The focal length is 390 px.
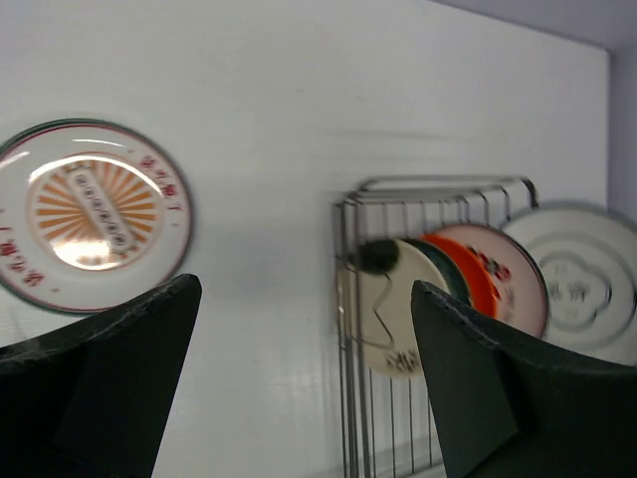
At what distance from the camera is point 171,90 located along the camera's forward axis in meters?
0.393

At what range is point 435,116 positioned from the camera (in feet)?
1.751

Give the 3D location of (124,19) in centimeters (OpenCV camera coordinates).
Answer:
(-18.5, -21.1, 37.4)

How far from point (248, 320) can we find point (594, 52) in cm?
74.1

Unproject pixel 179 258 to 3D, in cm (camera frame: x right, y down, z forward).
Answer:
(-14.0, 1.9, 39.8)

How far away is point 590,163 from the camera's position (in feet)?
2.243

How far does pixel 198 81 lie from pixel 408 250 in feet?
0.905

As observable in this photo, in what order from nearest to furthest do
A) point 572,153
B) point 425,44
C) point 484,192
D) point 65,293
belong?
point 65,293 → point 425,44 → point 484,192 → point 572,153

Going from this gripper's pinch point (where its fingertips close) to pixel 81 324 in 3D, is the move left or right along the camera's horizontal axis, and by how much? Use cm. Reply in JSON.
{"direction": "left", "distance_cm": 5.2}

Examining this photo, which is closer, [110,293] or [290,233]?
[110,293]

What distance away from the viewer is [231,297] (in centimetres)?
42.4

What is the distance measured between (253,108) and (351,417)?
0.390m

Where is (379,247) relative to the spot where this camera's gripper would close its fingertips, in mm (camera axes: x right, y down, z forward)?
(72, -9, 268)

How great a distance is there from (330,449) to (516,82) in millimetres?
590

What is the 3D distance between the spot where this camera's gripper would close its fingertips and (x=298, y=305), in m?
0.312

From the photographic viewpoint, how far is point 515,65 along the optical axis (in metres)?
0.597

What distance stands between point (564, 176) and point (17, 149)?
29.34 inches

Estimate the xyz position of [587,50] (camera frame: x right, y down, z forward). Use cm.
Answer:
(46.7, -32.7, 67.2)

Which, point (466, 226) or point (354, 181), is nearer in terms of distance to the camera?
point (466, 226)

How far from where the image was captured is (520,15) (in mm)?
579

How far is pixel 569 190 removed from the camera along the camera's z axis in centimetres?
66.0

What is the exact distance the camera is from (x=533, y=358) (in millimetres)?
73

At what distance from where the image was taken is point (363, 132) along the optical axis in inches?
19.12

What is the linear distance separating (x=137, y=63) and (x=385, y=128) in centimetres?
28.9

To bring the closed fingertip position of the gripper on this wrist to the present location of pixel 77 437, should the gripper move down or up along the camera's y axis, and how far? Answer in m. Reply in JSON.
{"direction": "down", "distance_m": 0.023}

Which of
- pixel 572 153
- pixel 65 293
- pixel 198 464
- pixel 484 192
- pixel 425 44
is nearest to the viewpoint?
pixel 65 293

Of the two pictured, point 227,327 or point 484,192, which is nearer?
point 227,327
